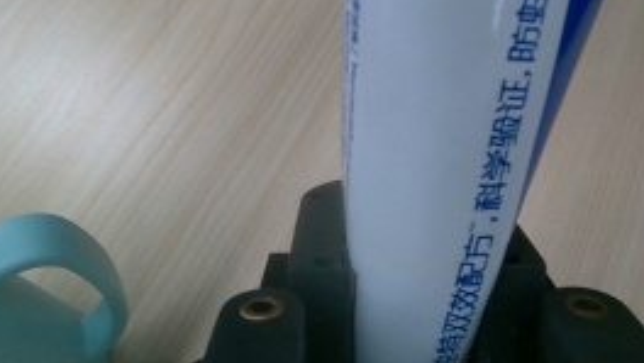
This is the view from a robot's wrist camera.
Find which of the tube at (462, 81) and the point at (110, 210) lies farther from the camera. If something is missing from the image, reply 'missing'.
=> point at (110, 210)
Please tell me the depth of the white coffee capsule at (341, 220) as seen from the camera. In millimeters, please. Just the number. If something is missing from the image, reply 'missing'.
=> missing
Hey, which is nearer the camera, the point at (325, 49) or the point at (359, 288)?
=> point at (359, 288)
